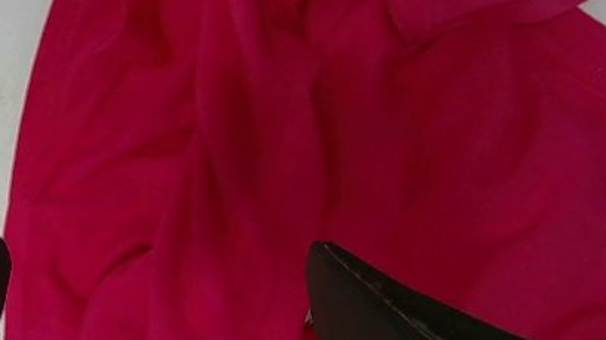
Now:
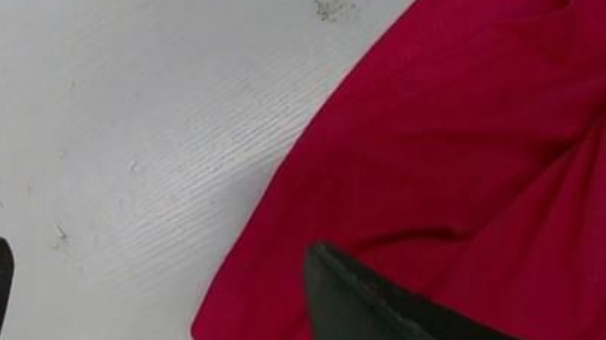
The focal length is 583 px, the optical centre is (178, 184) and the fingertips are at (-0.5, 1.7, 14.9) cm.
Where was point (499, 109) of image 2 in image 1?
[130, 125]
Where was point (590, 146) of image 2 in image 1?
[199, 131]
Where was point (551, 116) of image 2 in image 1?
[167, 114]
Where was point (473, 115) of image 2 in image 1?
[115, 138]
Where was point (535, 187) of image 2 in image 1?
[177, 184]
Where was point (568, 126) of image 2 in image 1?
[180, 118]
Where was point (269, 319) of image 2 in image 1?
out of view
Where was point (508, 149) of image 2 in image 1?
[152, 156]
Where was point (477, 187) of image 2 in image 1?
[145, 200]
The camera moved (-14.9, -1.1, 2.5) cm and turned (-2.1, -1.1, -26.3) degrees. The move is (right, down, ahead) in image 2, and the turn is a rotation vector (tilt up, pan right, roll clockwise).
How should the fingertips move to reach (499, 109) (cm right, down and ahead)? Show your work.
Same point in image 1: (130, 125)
Lens distortion: small
Without the rotation = (130, 125) rotated by (2.1, 1.1, 26.3) degrees = (177, 91)
Shift in x = 177 - 499 = -322 px
Pixels from centre = 177 - 178 = -1 px
Depth = (focal length * move right - pixels from centre * move ahead) / shift = (583 * (-14.9) - (-1) * 2.5) / (-322) = (-8686.7 - (-2.5)) / (-322) = -8684.2 / (-322) = 27.0 cm
Right of the camera ~ 15.1 cm
Down from the camera ~ -3.6 cm
Offset = (right, down, depth) - fingertips = (15.1, -3.6, 27.0) - (-0.5, 1.7, 14.9) = (15.6, -5.3, 12.1) cm
Would the fingertips close on that exact spot? no
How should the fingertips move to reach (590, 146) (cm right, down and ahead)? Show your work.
Same point in image 1: (199, 131)
Lens distortion: small
Without the rotation = (199, 131) rotated by (2.1, 1.1, 26.3) degrees = (236, 127)
Shift in x = 236 - 590 = -354 px
Pixels from centre = 236 - 178 = 58 px
Depth = (focal length * move right - pixels from centre * move ahead) / shift = (583 * (-14.9) - 58 * 2.5) / (-354) = (-8686.7 - 145) / (-354) = -8831.7 / (-354) = 24.9 cm
Right of the camera ~ 17.9 cm
Down from the camera ~ -1.7 cm
Offset = (right, down, depth) - fingertips = (17.9, -1.7, 24.9) - (-0.5, 1.7, 14.9) = (18.4, -3.4, 10.0) cm
Would the fingertips close on that exact spot? no
